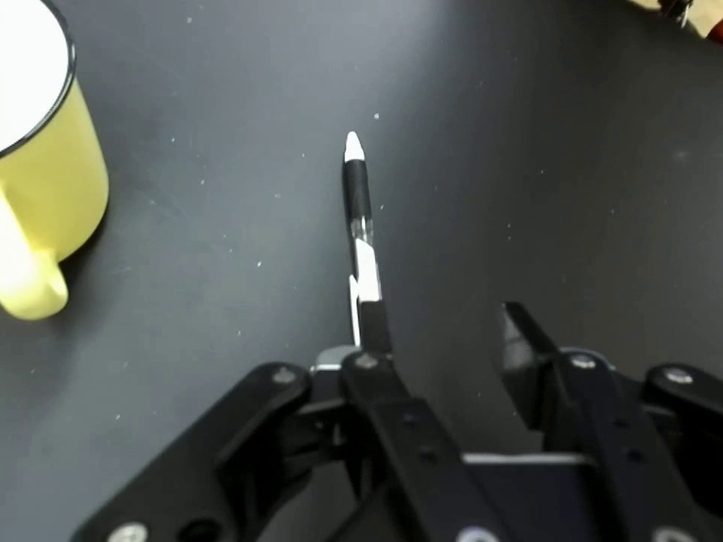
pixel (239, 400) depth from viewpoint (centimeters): 11
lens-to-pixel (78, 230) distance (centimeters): 23
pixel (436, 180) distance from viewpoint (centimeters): 30
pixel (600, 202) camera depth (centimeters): 32
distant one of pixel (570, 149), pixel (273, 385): pixel (570, 149)
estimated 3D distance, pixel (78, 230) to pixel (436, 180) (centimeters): 18
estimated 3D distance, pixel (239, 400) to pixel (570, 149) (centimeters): 28
